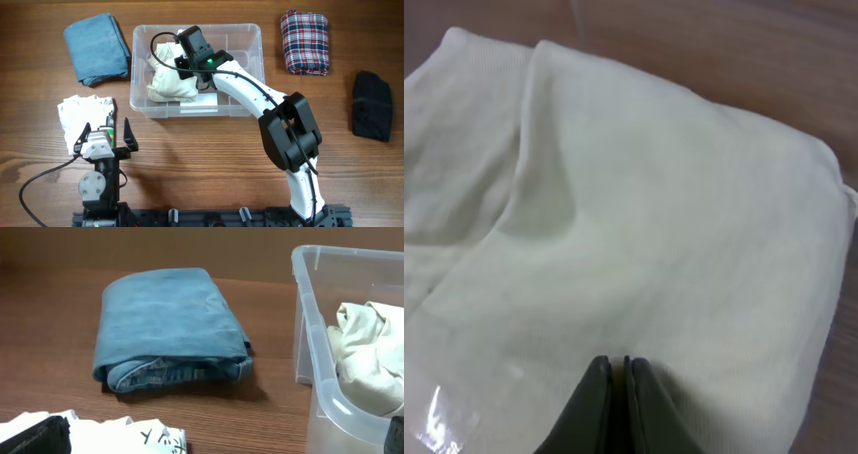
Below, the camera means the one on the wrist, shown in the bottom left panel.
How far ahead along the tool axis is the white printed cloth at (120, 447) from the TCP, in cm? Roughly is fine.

11 cm along the approach axis.

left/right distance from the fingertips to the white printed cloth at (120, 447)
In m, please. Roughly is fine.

Around 0.08 m left.

